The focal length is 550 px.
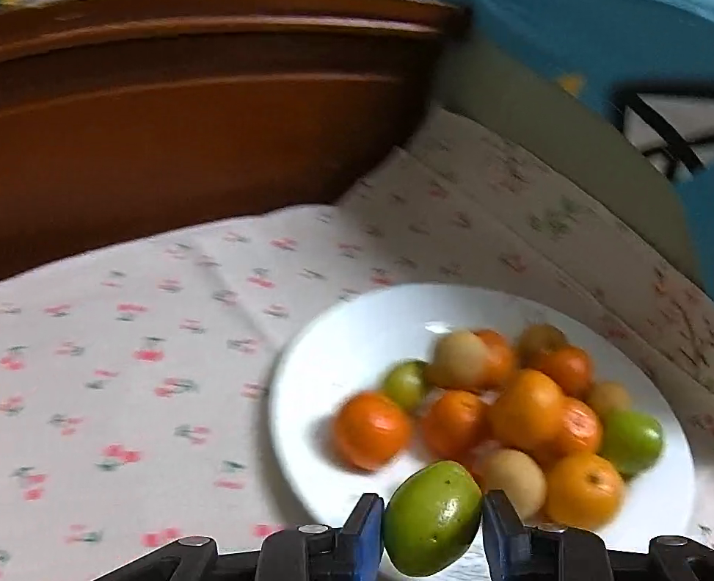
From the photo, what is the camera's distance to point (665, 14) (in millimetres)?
231

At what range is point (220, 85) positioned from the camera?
32.7 centimetres

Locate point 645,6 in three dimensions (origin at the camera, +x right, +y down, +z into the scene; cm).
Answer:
(14.7, -16.2, 24.0)

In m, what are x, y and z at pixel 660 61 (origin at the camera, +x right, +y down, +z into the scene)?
(0.153, -0.128, 0.240)

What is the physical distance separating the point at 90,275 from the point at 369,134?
0.723 feet

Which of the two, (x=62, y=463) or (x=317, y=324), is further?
(x=317, y=324)

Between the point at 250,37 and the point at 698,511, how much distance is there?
0.37m

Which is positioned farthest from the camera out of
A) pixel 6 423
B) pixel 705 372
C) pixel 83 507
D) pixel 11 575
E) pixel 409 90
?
pixel 409 90

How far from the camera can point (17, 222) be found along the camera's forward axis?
0.30 m

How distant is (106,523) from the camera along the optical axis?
0.18 meters

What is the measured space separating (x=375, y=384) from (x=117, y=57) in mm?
242

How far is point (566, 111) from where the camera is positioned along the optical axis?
30.2 cm

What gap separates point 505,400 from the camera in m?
0.20

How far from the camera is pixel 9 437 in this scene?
0.674 feet

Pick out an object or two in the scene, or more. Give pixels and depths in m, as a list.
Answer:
- green fruit (434, 520): 0.129 m

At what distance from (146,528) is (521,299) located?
0.794 feet

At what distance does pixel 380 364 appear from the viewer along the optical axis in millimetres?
271

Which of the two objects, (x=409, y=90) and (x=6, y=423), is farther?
(x=409, y=90)
